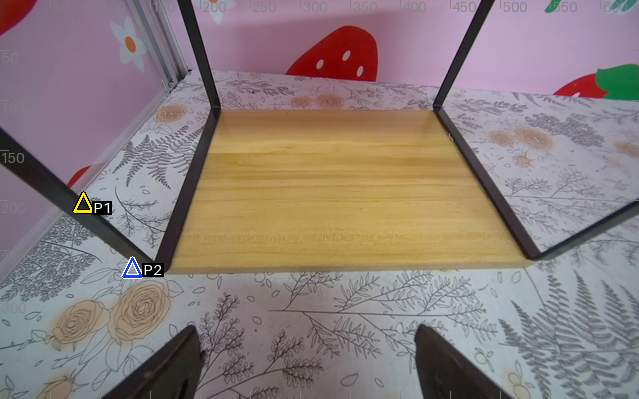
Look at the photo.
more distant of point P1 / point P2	Point P2
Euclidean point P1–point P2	9.3 centimetres
